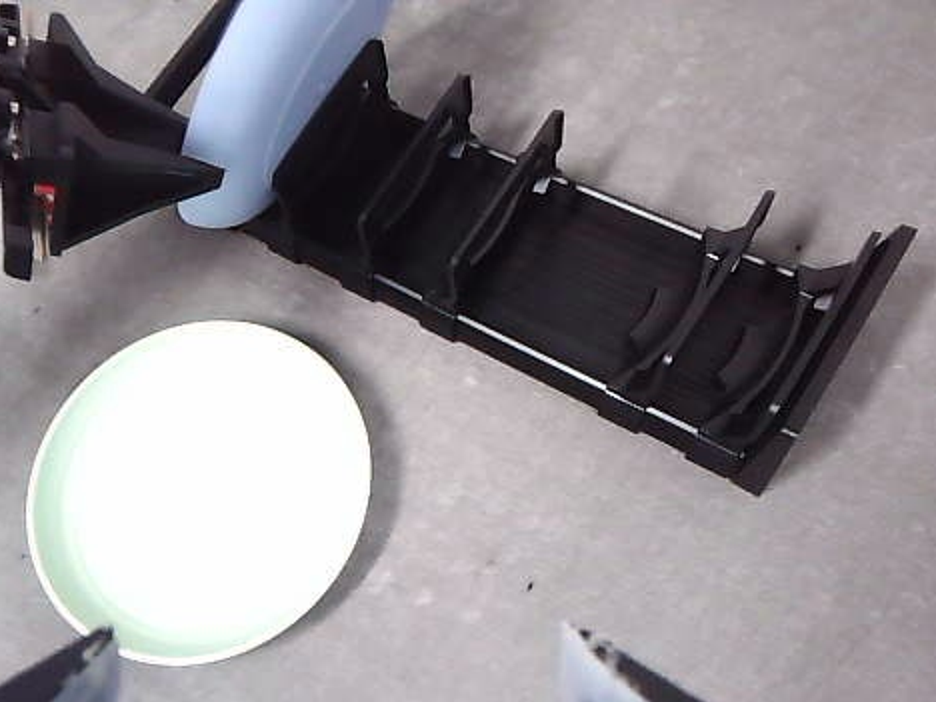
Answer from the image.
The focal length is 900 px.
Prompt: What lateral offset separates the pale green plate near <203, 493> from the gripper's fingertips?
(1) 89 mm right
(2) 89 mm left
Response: 2

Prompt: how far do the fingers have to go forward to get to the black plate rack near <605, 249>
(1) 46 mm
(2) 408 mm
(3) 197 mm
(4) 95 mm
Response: 2

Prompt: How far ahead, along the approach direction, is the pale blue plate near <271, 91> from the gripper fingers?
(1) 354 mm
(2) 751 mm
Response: 1

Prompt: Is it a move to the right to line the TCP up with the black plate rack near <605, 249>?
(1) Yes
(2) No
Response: 1

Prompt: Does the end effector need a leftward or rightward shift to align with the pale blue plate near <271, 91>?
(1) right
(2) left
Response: 2

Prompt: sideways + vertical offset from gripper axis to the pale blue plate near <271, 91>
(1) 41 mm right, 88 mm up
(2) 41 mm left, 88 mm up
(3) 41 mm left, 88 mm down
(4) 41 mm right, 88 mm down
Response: 2

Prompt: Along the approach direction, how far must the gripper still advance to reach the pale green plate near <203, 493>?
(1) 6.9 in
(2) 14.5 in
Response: 2

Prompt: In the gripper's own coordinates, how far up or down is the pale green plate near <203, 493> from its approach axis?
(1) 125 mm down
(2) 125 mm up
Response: 1

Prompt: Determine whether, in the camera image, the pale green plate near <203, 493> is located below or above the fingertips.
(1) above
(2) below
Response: 1

